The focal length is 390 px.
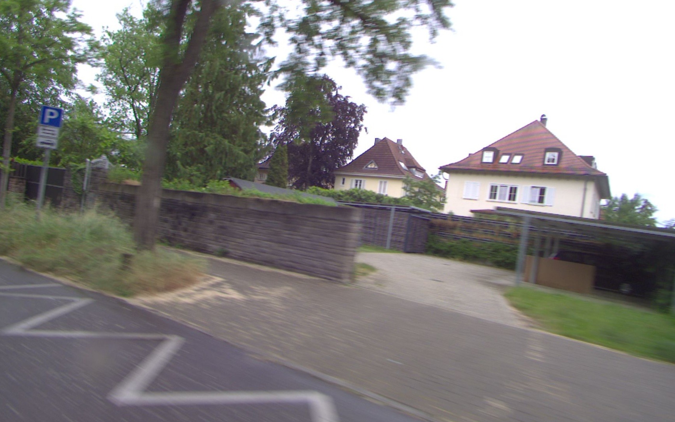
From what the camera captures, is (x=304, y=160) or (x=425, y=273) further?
(x=304, y=160)

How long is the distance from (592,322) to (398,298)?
384cm

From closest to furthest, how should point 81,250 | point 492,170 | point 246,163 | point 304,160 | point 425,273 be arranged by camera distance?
point 81,250 < point 425,273 < point 246,163 < point 492,170 < point 304,160

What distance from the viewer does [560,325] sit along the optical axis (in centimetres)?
729

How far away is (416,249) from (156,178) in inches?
689

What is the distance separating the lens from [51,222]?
29.1 ft

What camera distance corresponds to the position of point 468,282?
1261cm

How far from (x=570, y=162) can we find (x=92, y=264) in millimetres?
36194

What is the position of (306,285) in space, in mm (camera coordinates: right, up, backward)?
(-648, -1474, -7898)

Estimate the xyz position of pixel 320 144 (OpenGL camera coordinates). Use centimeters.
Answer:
(-199, 757, -4587)

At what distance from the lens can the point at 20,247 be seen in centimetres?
775

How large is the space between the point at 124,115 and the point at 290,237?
97.6 feet

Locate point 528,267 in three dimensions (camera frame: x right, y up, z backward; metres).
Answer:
(7.54, -2.16, -15.33)

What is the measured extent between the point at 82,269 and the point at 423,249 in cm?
1949

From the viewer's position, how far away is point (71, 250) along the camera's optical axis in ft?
24.0

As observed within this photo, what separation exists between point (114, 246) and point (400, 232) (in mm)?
16188

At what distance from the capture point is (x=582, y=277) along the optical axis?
1415 centimetres

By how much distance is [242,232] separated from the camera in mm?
10263

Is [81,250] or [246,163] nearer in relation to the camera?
[81,250]

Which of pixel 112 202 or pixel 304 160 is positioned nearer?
pixel 112 202

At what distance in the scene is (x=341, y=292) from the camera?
7.68m

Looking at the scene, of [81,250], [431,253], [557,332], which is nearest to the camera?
[557,332]

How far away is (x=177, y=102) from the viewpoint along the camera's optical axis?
293 inches
